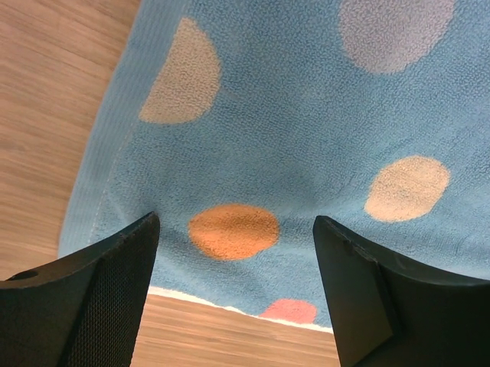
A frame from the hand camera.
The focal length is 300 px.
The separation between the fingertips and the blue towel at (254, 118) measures 0.051 metres.
